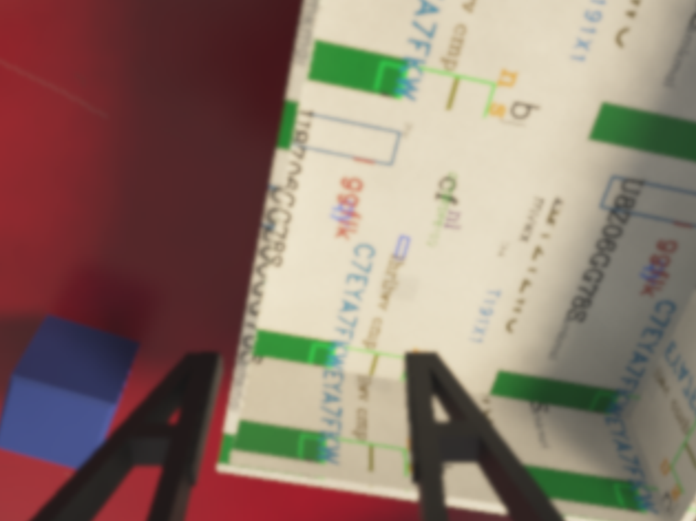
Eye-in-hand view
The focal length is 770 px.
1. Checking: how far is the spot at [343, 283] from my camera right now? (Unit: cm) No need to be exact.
Close to 18 centimetres.
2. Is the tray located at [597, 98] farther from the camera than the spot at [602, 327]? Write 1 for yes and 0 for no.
0
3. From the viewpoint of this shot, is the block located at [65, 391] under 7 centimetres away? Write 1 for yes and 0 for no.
0
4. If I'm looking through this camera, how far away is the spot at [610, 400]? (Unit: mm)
Looks like 198 millimetres.
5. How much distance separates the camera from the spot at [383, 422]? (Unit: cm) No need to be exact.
I'd say 18 centimetres.
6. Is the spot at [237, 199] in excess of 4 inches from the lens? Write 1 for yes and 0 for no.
1
